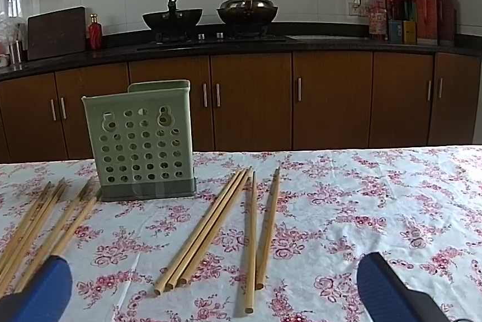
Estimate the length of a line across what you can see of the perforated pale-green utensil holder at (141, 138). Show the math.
Physical span ≈ 12.4 cm
Edge pixels: (91, 144), (191, 137)
Span in pixels = √((191 - 91)² + (144 - 137)²) = 100 px
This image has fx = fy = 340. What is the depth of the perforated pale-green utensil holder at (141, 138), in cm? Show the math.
Depth = focal length · physical span / span in pixels = 340 · 12.4 / 100 = 42.2 cm
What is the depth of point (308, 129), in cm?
158.2
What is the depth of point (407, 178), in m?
0.45
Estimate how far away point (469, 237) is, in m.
0.30
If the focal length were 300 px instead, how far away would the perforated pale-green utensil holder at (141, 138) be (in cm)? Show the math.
Depth = focal length · physical span / span in pixels = 300 · 12.4 / 100 = 37.2 cm
